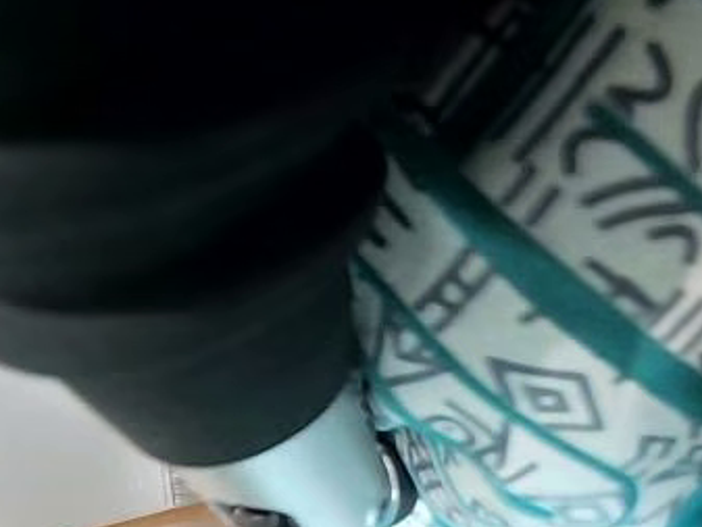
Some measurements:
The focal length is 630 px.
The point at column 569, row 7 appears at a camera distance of 63 mm.
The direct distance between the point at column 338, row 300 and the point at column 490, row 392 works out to 23 mm.
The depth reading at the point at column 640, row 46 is 61 mm.
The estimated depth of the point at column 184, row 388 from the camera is 79 mm.
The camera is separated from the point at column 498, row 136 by 69 mm.
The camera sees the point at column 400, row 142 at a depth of 73 mm.
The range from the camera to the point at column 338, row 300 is 78 mm.
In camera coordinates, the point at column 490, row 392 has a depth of 78 mm.
